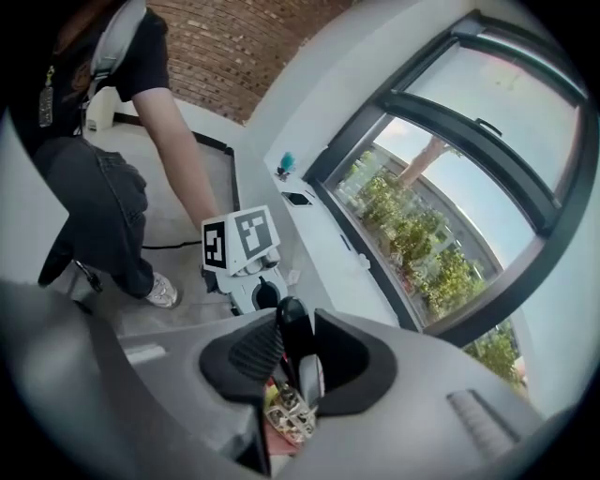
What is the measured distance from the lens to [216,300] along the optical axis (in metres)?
0.462

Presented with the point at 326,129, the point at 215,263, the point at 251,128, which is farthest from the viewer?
the point at 251,128

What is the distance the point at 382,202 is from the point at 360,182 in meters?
0.164

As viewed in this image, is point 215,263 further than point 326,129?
No

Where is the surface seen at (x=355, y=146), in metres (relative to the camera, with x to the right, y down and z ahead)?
(0.299, -0.517, 0.671)

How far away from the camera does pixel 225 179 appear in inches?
40.02

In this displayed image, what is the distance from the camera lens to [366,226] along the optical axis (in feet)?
1.995

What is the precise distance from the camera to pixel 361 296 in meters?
0.358

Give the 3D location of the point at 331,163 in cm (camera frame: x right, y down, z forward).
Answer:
(16.6, -42.7, 72.3)

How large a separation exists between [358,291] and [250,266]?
0.316m

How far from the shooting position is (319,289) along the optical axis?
301mm

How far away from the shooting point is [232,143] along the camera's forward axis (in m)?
1.279

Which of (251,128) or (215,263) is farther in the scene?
(251,128)

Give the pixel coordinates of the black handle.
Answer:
(288, 323)

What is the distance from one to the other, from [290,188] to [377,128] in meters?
0.601

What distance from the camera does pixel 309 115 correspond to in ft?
1.679

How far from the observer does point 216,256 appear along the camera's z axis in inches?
5.76

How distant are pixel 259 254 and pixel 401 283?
1.786 ft
